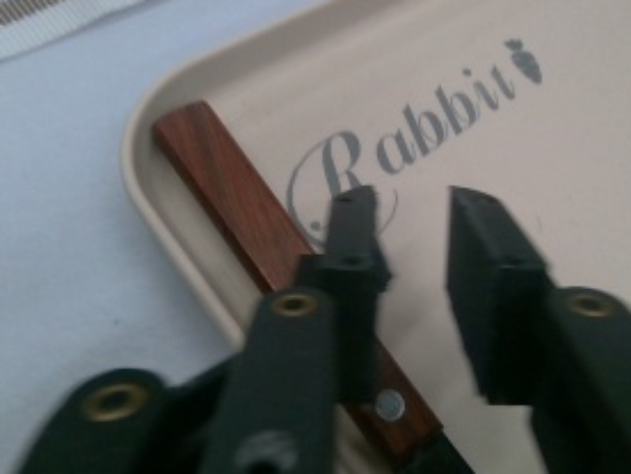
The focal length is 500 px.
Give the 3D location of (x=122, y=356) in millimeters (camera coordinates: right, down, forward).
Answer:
(-42, 26, 114)

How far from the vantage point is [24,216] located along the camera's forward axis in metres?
0.131

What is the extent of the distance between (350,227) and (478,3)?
0.125 meters

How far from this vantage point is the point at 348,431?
0.297 feet

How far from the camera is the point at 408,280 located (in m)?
0.121

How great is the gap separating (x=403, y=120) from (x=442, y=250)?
4.3cm

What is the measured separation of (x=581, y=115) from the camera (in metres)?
0.145

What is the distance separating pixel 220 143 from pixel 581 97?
113 mm

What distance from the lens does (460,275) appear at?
0.090 meters

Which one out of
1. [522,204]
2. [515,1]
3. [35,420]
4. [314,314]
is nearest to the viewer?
[314,314]

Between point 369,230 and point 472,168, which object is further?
point 472,168

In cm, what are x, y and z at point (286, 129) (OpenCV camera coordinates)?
(-0.8, -3.0, 14.1)

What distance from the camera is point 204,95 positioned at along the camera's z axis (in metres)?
0.141

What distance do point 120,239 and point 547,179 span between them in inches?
4.53

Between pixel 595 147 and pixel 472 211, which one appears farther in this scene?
pixel 595 147

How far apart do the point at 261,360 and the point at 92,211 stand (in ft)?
0.290

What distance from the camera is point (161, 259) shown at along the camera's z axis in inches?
4.91

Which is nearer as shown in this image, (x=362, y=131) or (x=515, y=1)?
(x=362, y=131)

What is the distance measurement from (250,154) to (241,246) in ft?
0.115

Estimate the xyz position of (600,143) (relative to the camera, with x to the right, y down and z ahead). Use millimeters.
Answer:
(85, -28, 141)

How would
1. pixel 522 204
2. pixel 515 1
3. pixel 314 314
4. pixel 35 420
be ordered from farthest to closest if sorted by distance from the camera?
pixel 515 1, pixel 522 204, pixel 35 420, pixel 314 314

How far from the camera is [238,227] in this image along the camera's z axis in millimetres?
113

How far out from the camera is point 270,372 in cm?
6.0
